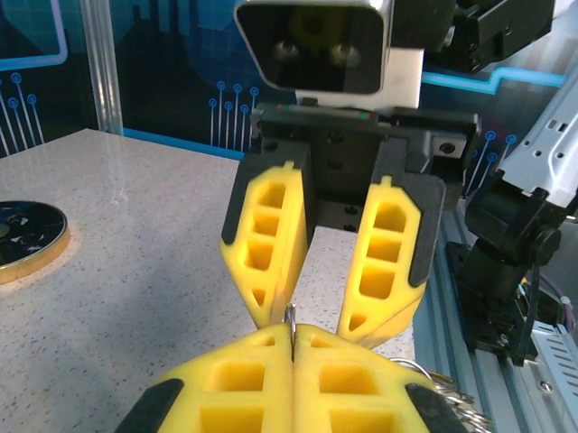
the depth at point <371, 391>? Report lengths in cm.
6.8
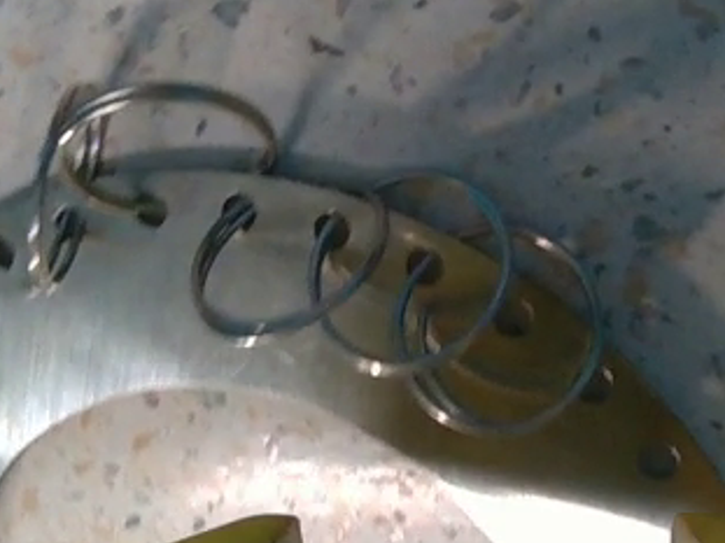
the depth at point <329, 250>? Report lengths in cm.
10.8
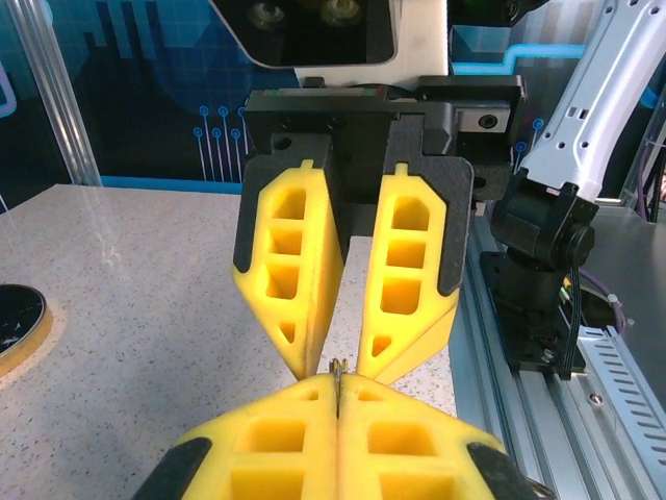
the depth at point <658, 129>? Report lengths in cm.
60.2
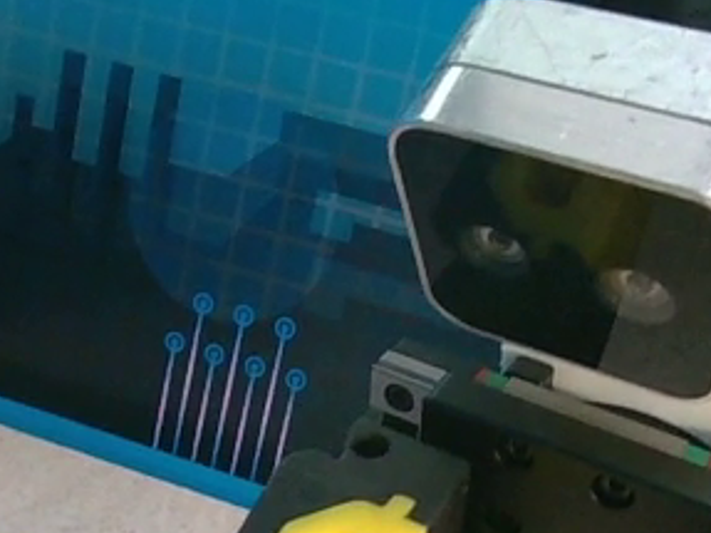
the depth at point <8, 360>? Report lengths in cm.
86.3
